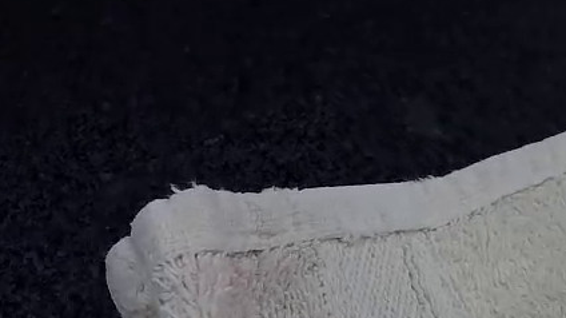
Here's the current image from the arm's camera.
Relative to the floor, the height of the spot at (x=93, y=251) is zero inches.
